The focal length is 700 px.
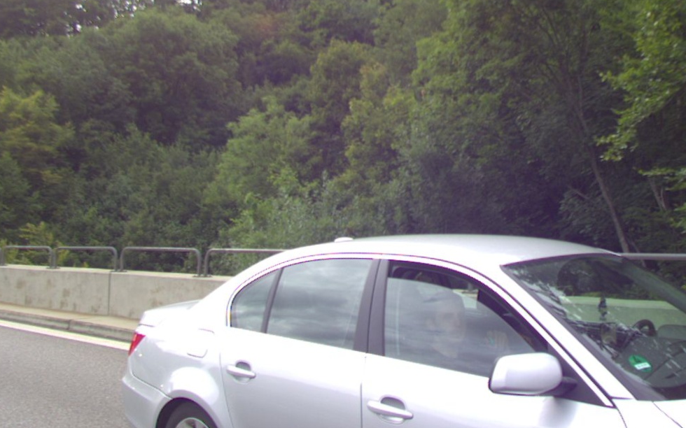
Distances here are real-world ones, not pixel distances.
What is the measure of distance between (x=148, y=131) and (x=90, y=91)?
28.9ft

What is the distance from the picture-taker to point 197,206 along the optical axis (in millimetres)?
55995

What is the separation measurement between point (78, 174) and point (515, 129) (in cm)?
5399

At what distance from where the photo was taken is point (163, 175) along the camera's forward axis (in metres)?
64.2

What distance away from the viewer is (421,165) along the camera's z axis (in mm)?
19344

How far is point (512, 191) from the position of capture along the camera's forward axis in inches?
988

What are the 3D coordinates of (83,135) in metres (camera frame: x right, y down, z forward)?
(-24.96, -7.40, 69.40)

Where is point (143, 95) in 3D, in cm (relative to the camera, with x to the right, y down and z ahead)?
(-2170, -1262, 7790)

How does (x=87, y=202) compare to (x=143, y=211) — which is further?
(x=87, y=202)

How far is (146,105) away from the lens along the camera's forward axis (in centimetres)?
7723

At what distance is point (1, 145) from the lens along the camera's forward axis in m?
60.3

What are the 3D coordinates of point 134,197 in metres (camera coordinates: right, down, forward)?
(-16.88, -1.27, 57.86)

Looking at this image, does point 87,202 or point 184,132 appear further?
point 184,132

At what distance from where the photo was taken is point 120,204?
2339 inches

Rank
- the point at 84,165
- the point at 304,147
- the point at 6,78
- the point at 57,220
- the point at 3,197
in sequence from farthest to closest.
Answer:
the point at 6,78, the point at 84,165, the point at 57,220, the point at 3,197, the point at 304,147

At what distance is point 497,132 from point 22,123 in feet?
181

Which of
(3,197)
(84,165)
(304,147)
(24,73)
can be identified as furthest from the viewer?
(24,73)

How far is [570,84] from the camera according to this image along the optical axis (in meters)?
21.9

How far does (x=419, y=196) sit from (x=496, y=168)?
2.94m

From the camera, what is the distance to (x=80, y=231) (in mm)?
56464

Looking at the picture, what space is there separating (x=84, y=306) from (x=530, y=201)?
70.2ft

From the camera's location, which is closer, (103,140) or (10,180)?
(10,180)

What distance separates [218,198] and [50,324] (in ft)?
137
